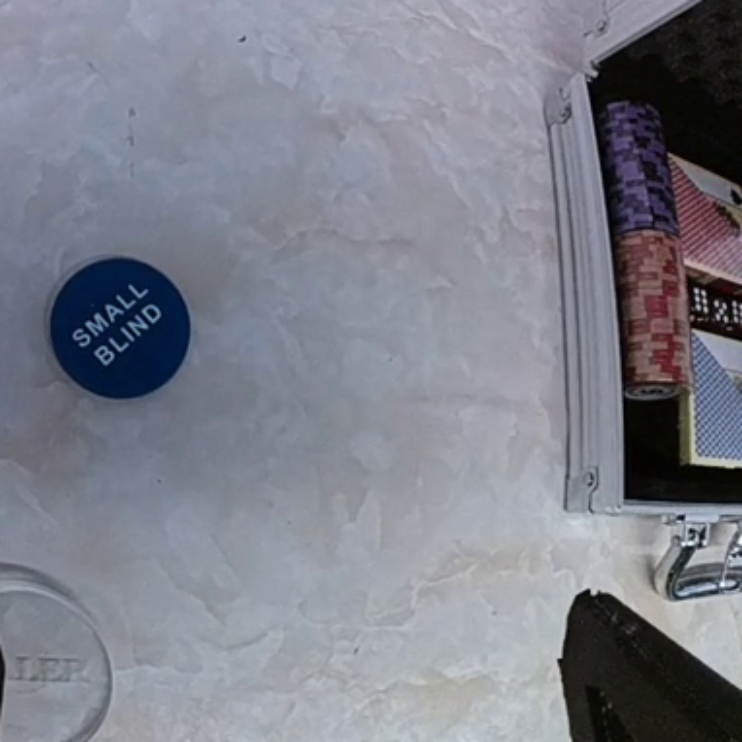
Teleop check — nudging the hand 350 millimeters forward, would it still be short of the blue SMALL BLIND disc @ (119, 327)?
nope
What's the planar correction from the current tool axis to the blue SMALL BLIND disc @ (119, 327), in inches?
left 2.0 inches, down 0.8 inches
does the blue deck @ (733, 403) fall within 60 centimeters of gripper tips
yep
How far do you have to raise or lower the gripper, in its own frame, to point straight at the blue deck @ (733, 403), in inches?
down 2.9 inches
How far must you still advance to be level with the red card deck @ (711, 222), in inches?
9.1 inches
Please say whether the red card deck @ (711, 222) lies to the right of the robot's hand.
yep
